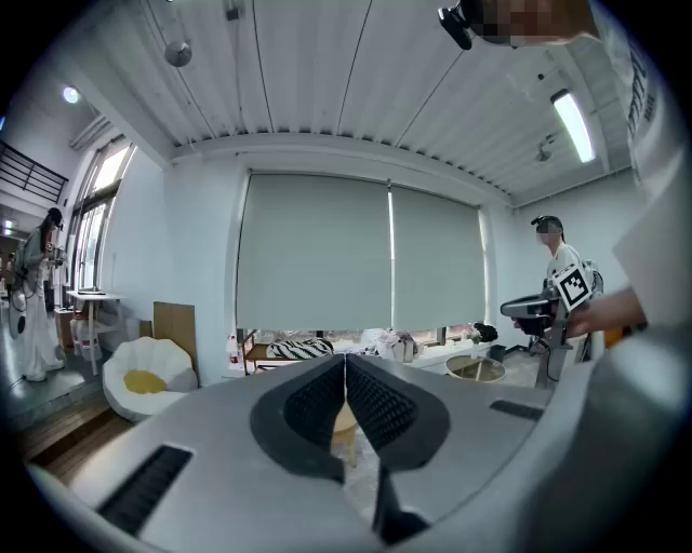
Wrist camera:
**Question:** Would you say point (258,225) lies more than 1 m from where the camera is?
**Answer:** Yes

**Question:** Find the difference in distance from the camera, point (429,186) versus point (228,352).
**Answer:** The difference in camera distance, point (429,186) minus point (228,352), is 0.59 m.

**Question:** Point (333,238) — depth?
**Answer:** Point (333,238) has a depth from the camera of 1.73 m.

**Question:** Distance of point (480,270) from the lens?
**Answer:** The depth of point (480,270) is 2.15 m.

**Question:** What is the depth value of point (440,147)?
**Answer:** The range from the camera to point (440,147) is 1.52 m.

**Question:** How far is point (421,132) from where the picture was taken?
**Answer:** Point (421,132) appears at a camera distance of 1.36 m.

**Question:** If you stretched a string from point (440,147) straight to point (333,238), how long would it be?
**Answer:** Straight-line distance, point (440,147) to point (333,238): 1.75 m.

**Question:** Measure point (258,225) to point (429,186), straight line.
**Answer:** The vector from point (258,225) to point (429,186) has a length of 2.21 m.

